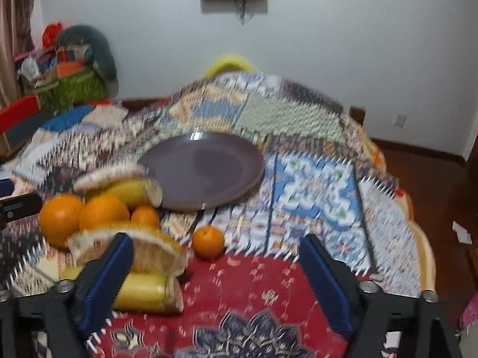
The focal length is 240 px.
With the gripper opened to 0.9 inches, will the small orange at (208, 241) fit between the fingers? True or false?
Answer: False.
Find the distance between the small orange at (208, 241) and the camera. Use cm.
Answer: 22.9
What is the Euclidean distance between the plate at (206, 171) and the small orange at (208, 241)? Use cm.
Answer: 14.6
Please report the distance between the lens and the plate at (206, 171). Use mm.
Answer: 356
